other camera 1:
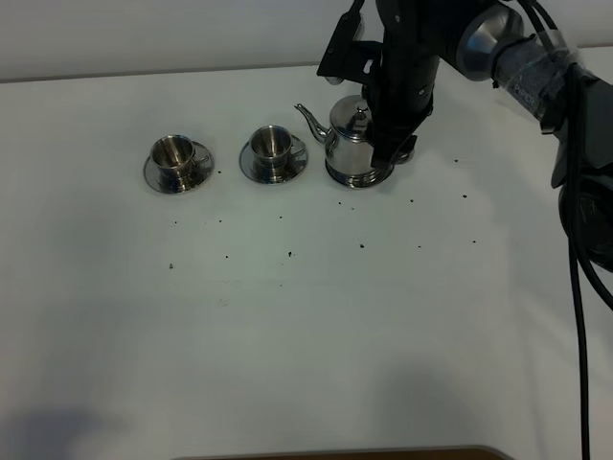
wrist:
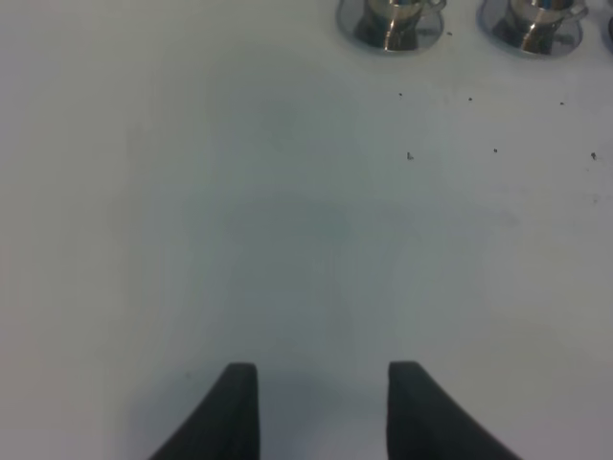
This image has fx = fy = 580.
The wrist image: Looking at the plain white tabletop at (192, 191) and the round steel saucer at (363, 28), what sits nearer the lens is the plain white tabletop.
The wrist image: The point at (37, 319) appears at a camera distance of 340 millimetres.
